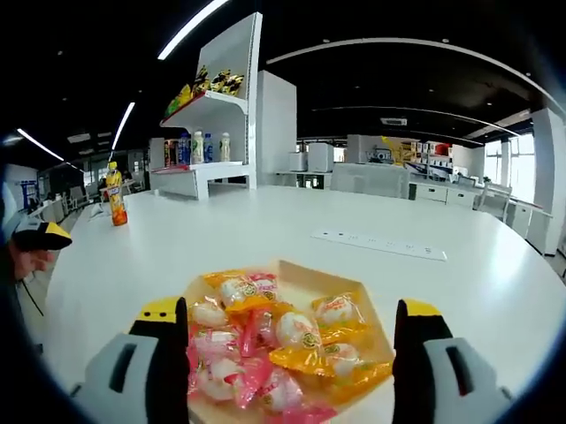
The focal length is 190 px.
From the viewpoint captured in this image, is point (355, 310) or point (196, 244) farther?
point (196, 244)

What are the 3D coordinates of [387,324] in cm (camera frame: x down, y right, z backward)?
(12.2, 10.5, -15.5)

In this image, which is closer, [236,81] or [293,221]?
[293,221]

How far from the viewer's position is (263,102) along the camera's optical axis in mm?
2543

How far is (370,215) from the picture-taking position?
55.4 centimetres

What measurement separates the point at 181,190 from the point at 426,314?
105.9 cm

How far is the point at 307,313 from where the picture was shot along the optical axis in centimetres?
17.8

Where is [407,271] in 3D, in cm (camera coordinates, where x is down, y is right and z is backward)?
(9.6, 18.8, -24.7)

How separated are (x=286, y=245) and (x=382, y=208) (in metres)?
0.440

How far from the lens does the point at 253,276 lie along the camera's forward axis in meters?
0.208

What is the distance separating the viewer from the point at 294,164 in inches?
102.96

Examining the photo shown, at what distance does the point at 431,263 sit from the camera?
257mm

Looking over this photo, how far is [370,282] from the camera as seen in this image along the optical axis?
235mm

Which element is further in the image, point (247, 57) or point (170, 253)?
point (247, 57)

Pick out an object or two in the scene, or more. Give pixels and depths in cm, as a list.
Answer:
- shallow beige bowl (296,281): 21.9 cm

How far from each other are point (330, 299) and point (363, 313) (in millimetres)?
38

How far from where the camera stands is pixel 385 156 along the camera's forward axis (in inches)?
248.32

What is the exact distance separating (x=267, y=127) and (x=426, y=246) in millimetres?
2863
